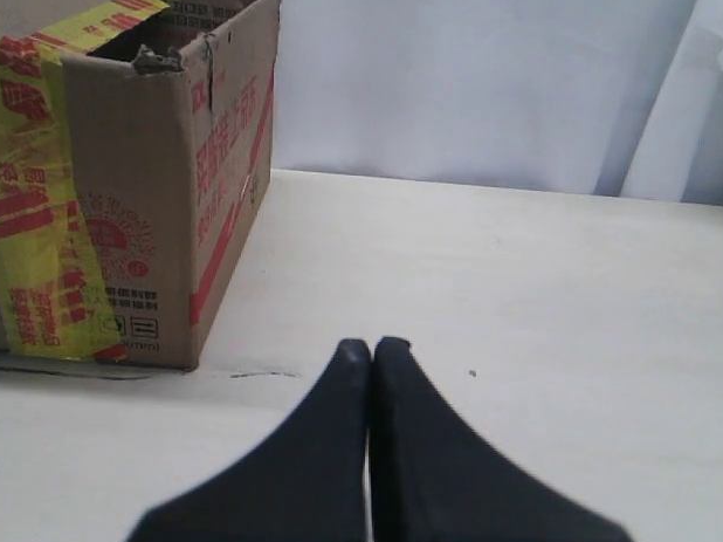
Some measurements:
Say the depth of the point at (85, 136). (Unit: cm) Roughly is fine. Leave out the unit.
30
what depth is the taped box seen at (126, 199) at
(Unit: cm) Roughly is fine. Leave out the unit. (Use "skip" if it's out of view.)
32
If you measured straight from the point at (49, 342) to the point at (462, 310) with a ruler, what would you get, in cm? Roughly is fine. Leave out the unit.
30
